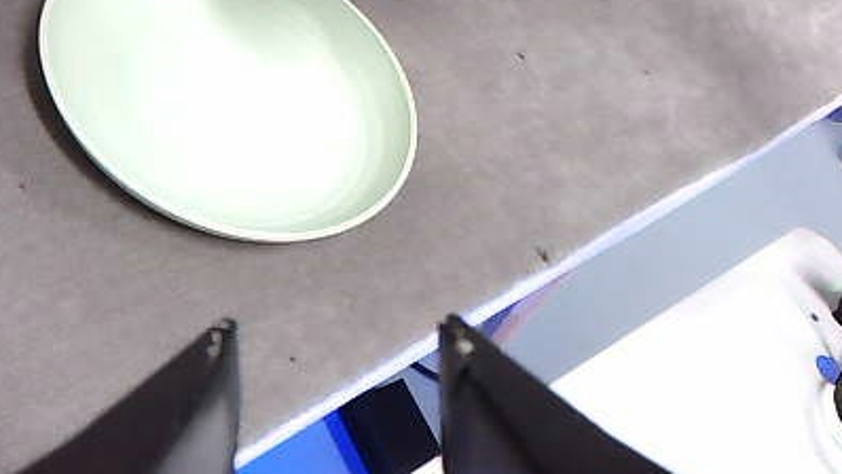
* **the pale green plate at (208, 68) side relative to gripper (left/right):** left
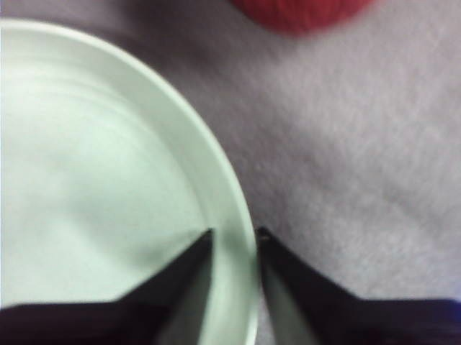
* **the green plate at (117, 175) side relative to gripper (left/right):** left
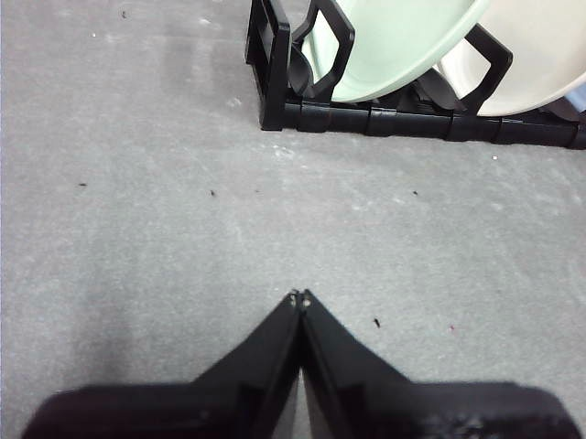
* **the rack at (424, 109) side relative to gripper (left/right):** right
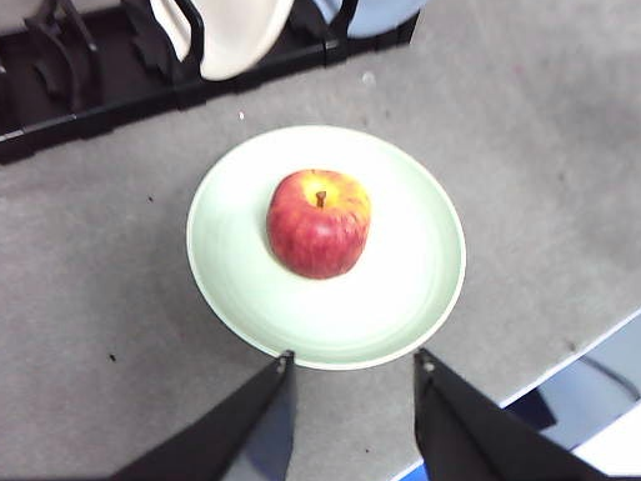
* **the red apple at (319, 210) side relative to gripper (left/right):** left
